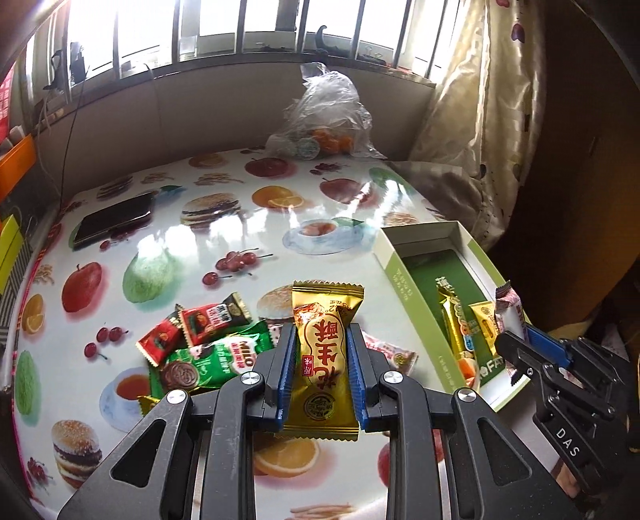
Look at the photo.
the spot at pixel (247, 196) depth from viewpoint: 360 millimeters
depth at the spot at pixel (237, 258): 278 millimeters
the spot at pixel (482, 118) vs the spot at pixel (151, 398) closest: the spot at pixel (151, 398)
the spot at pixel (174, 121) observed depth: 393 millimeters
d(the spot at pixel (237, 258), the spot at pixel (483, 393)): 319 millimeters
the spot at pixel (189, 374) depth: 168 millimeters
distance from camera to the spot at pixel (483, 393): 195 millimeters
